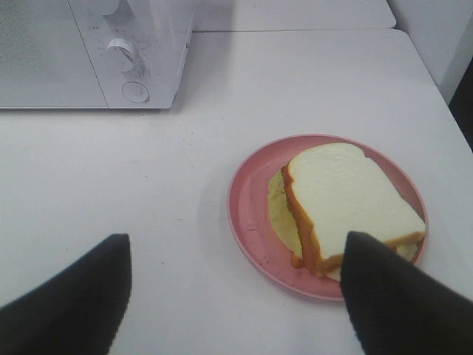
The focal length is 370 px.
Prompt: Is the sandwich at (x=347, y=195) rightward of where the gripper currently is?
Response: Yep

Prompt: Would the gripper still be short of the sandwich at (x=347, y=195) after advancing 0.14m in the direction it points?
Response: Yep

